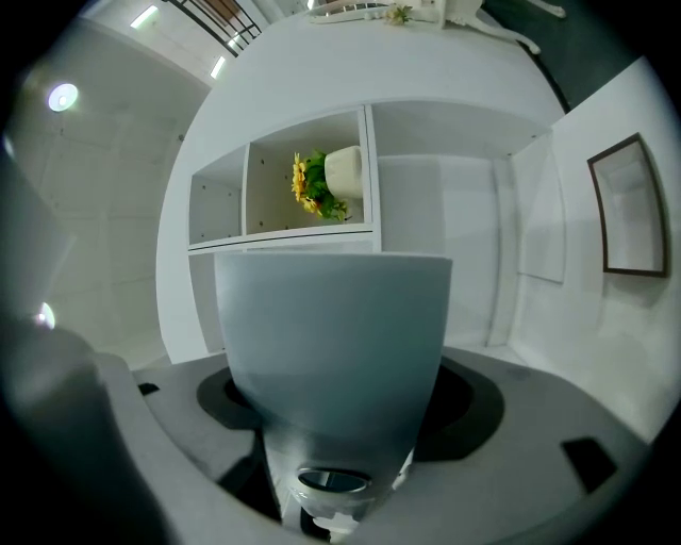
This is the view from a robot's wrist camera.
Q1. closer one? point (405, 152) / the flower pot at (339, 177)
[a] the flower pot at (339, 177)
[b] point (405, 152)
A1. [a]

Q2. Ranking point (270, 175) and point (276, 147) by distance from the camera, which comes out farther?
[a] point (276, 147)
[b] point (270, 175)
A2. [b]

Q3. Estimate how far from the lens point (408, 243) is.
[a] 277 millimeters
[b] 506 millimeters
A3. [b]

